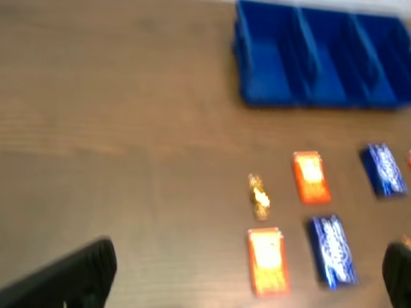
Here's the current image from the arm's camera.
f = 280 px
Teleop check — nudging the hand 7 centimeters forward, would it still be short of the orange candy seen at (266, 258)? yep
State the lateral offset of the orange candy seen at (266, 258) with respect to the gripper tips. Best guess: 1.6 centimeters right.
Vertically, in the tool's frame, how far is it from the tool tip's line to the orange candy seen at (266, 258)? Approximately 17.1 centimeters down.
